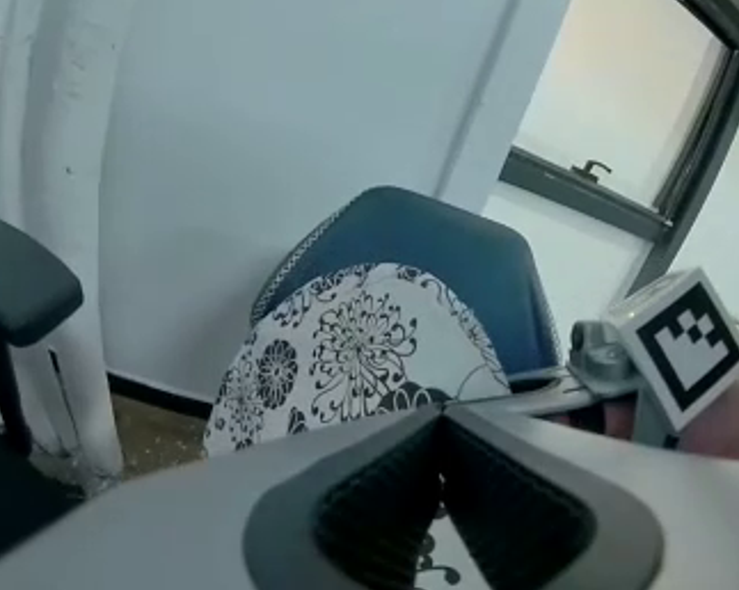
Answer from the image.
Comparing how far pixel <637, 463> and the blue chair located at <454, 248> are from the camera, the nearer is pixel <637, 463>.
The image puts pixel <188, 421> at a depth of 0.937 m.
The camera sees pixel <415, 220> at a depth of 0.483 m.
Relative to the camera, pixel <403, 90> sits at a depth of 0.534 m.
The camera is separated from pixel <291, 46> by 0.494 m.
Pixel <435, 220> has a depth from the camera of 0.484 m.
Measured from the camera, pixel <465, 129> is 0.563 m away.
The vector from the blue chair located at <454, 248> to pixel <291, 46> has a length of 0.436 m.
